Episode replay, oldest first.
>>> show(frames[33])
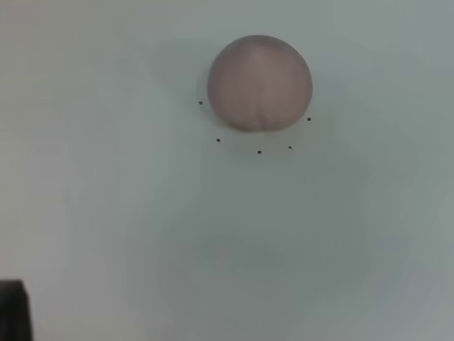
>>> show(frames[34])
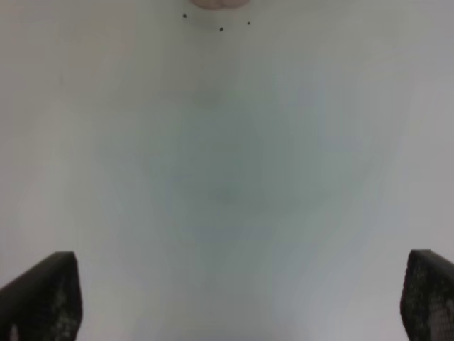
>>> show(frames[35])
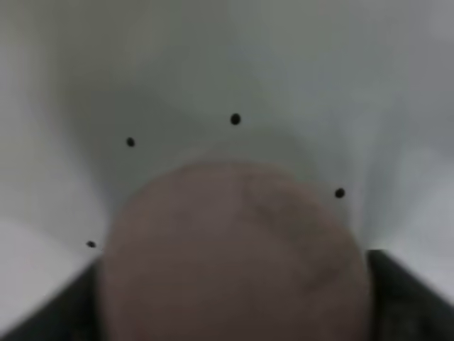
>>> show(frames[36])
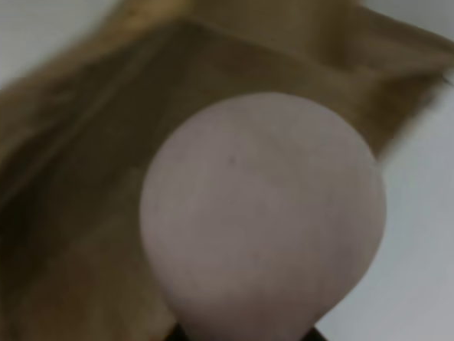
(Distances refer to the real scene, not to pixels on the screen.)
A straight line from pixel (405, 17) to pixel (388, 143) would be 98mm long.
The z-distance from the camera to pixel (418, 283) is 316mm.
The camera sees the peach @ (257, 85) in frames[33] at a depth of 479mm.
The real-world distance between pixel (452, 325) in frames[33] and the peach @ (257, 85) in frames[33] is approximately 184mm.
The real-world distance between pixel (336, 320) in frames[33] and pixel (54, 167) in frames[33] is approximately 201mm.
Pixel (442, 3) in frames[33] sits 599mm from the camera.
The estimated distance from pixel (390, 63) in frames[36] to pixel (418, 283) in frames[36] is 152mm.
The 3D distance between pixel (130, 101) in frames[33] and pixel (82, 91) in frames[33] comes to 35mm.
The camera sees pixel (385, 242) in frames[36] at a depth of 328mm.
